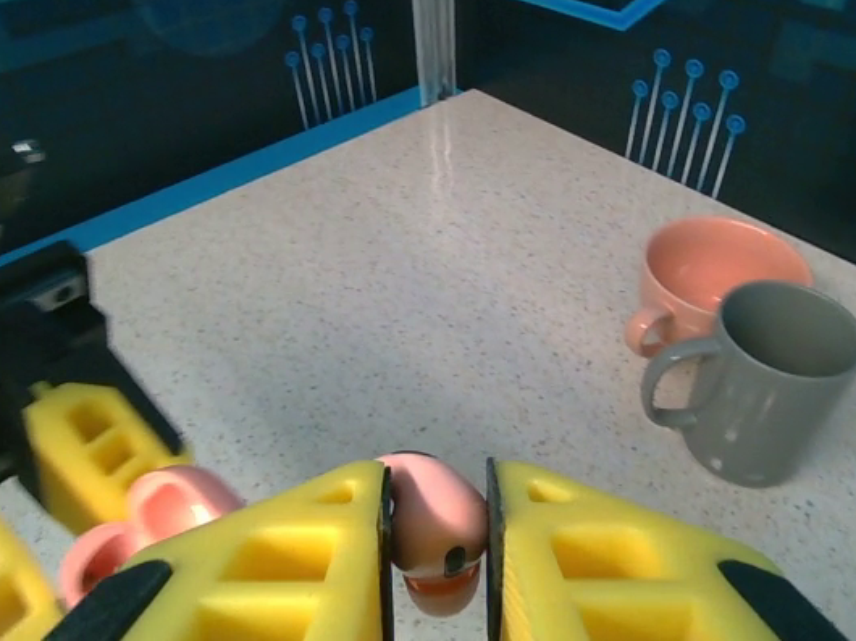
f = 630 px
To get the mug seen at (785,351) over to the salmon-pink earbud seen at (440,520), would it have to go right or left in the image? -> Left.
Is the mug slimmer than 8 inches? -> Yes.
If a person carried the salmon-pink earbud to the mug, would they be moving it farther from the camera or closer to the camera? -> Farther.
